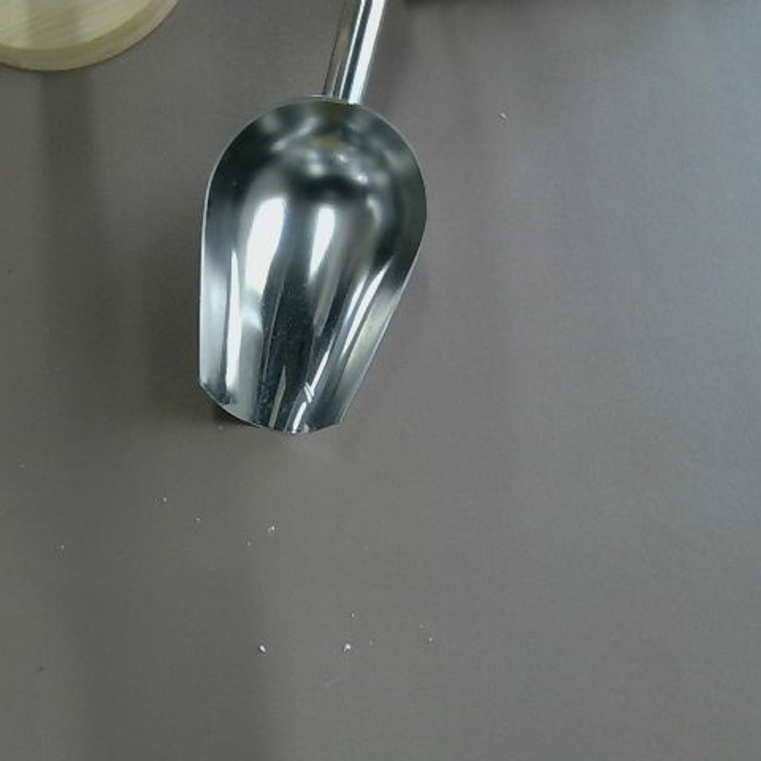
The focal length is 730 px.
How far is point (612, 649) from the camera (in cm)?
33.1
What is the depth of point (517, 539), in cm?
33.8
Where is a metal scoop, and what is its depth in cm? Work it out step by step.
Location: (309, 279)
Endpoints: (203, 212), (425, 219)
Span in pixels = √((425 - 203)² + (219 - 212)²) = 222 px
Real span ≈ 9.6 cm
Depth = focal length · real span / span in pixels = 730 · 9.6 / 222 = 31.6 cm
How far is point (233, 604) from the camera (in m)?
0.345
